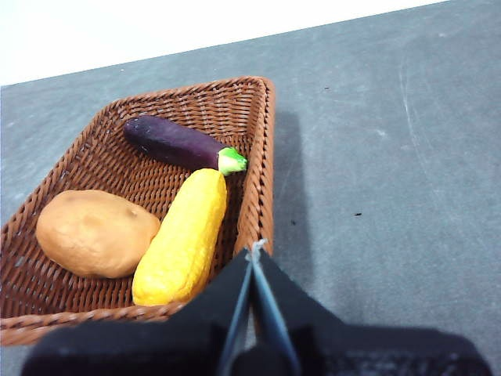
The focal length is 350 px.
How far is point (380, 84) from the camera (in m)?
0.443
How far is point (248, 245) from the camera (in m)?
0.195
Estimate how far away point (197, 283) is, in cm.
21.1
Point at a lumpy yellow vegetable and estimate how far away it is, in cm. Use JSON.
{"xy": [182, 237], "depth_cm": 22.4}
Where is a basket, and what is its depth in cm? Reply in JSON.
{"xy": [93, 157], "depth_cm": 34.1}
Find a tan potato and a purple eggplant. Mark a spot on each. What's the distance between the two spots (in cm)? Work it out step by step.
Tan potato: at (95, 233), depth ≈ 22.8 cm
Purple eggplant: at (177, 142), depth ≈ 33.7 cm
Difference across the image ≈ 7.7 cm
Depth difference = 33.7 − 22.8 = 10.9 cm
Straight-line distance = √(difference across the image² + depth difference²) = √(7.7² + 10.9²) = 13.3 cm
